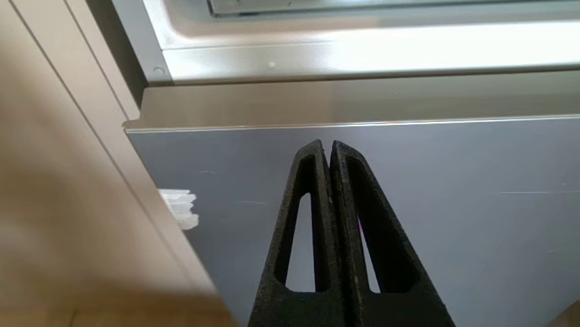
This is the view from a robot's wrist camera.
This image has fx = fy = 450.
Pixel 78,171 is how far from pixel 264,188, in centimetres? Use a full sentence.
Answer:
The distance from pixel 264,188 to pixel 78,171 is 29.3 centimetres.
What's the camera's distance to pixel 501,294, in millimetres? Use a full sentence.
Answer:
The camera is separated from pixel 501,294 by 702 millimetres.
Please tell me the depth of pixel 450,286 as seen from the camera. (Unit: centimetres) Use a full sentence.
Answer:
Pixel 450,286 sits 68.2 centimetres from the camera.
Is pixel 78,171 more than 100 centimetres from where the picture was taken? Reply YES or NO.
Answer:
NO
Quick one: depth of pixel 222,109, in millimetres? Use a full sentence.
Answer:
The depth of pixel 222,109 is 416 millimetres.
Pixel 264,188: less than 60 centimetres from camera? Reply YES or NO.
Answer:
YES
